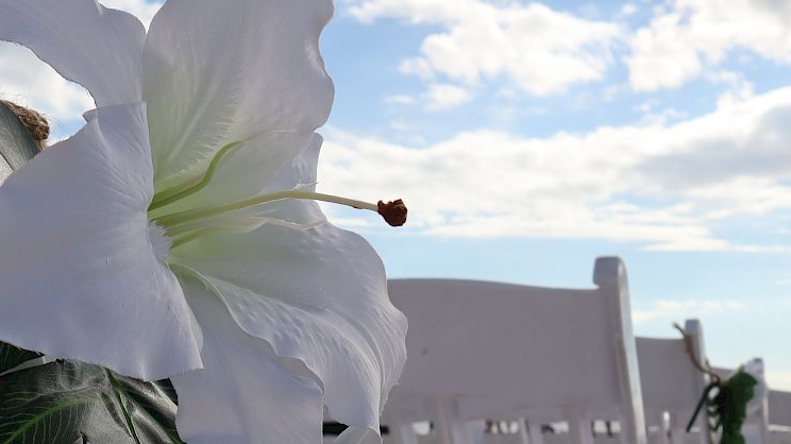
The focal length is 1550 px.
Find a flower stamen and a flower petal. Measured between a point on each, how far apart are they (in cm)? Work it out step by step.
Flower stamen: pixel (293, 193), depth ≈ 53.9 cm
Flower petal: pixel (72, 259), depth ≈ 42.1 cm
Gap in the image plane ≈ 5.3 cm
Depth gap = 53.9 − 42.1 = 11.8 cm
Total distance = √(gap in the image plane² + depth gap²) = √(5.3² + 11.8²) = 12.9 cm
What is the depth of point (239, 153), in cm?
57.4
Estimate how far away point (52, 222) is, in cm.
41.1
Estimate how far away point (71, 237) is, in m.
0.418
